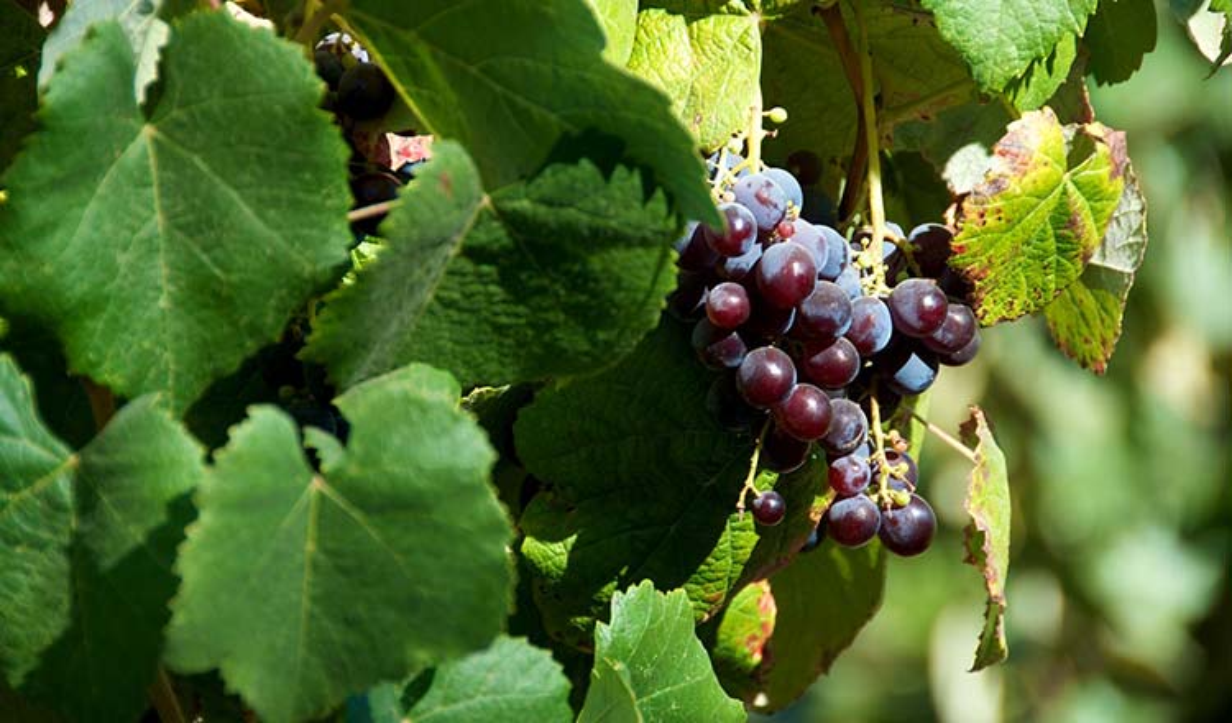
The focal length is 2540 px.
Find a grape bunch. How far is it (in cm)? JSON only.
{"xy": [822, 345], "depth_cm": 81.9}
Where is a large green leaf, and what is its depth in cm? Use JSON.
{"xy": [503, 276], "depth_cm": 70.5}
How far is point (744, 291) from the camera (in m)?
0.806
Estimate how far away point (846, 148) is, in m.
0.930
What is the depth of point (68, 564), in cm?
68.2
